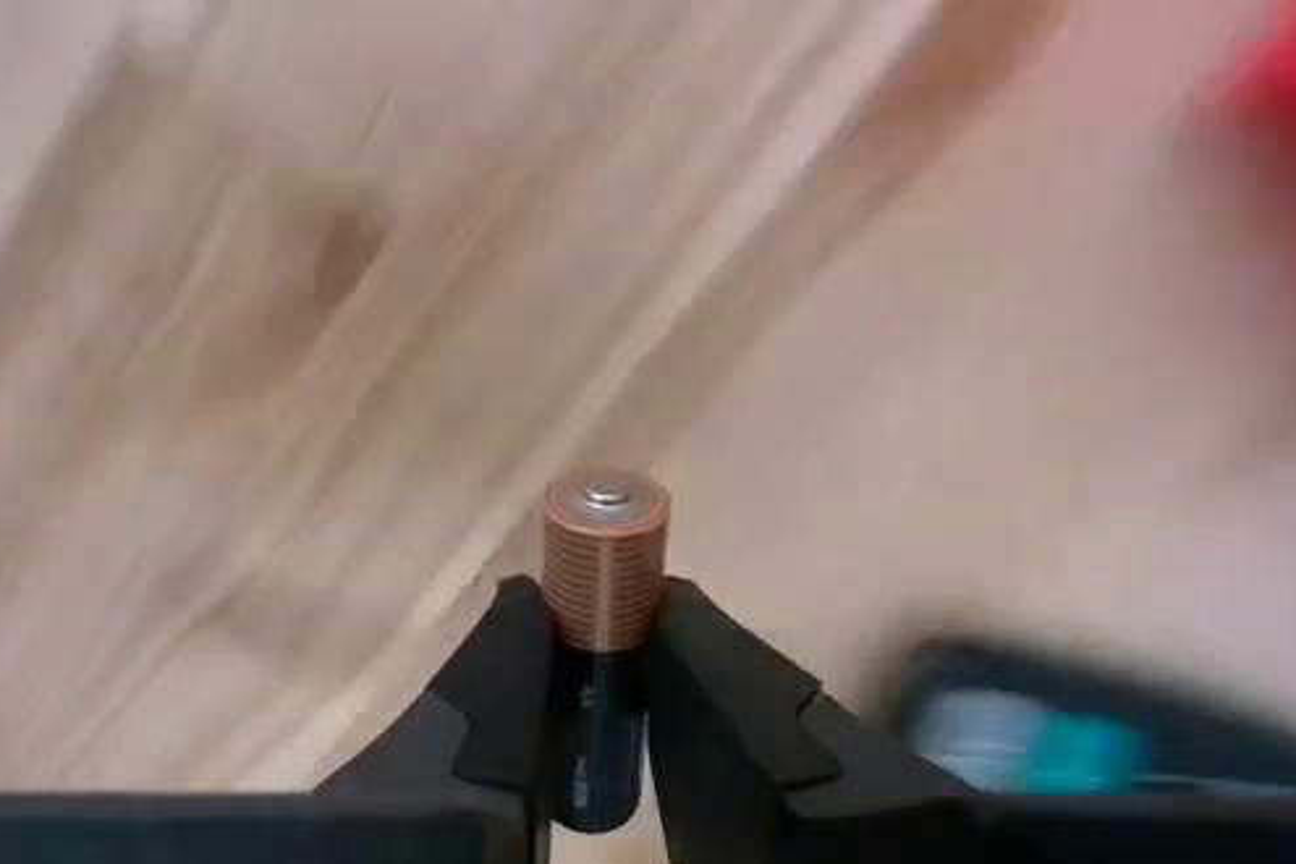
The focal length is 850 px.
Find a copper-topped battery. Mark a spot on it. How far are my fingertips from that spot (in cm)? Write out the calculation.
Where the fingertips would meet: pixel (608, 626), depth ~ 11.0 cm
Copper-topped battery: pixel (608, 501), depth ~ 9.9 cm
Forward = object depth - fingertip depth = 9.9 - 11.0 = -1.1 cm
Right of the fingertips ~ -0.1 cm
Down from the fingertips ~ -1.6 cm
Total distance = sqrt(forward**2 + right**2 + down**2) = sqrt((-1.1)**2 + (-0.1)**2 + (-1.6)**2) = 1.9 cm
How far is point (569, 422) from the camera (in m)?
0.142
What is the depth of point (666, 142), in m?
0.129
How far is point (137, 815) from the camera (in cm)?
3.5
